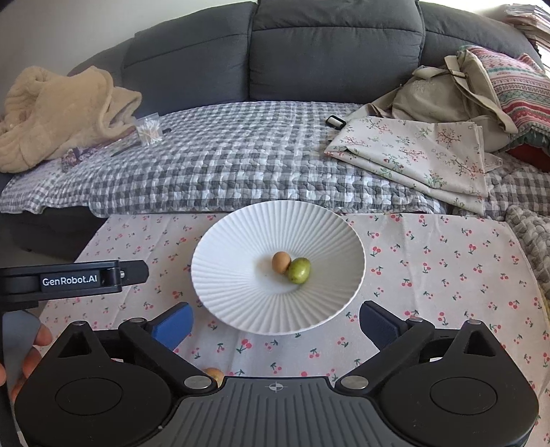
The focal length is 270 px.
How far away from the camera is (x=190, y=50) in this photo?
83.6cm

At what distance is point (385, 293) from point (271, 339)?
15.2 cm

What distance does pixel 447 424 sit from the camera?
1.33 inches

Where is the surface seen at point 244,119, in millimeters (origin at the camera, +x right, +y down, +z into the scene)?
(-86, -294, 711)

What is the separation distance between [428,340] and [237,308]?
0.242m

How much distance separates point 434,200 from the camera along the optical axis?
0.390 meters

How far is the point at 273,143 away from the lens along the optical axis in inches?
21.04

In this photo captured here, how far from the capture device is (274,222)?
39.8cm

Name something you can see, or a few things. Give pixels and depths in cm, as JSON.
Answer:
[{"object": "dark grey sofa", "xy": [312, 46], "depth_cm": 72.6}]

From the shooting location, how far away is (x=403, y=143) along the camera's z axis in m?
0.488

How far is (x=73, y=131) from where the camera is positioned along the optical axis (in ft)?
2.862

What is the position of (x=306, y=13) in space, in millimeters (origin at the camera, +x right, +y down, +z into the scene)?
(104, -721, 703)

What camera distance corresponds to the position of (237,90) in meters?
0.878

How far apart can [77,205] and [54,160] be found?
1.912ft

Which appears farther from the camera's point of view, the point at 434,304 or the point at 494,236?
the point at 494,236

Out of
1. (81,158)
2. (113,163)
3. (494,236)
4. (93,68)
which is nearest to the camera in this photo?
(494,236)

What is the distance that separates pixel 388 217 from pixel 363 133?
0.218 meters

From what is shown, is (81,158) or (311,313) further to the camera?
(81,158)
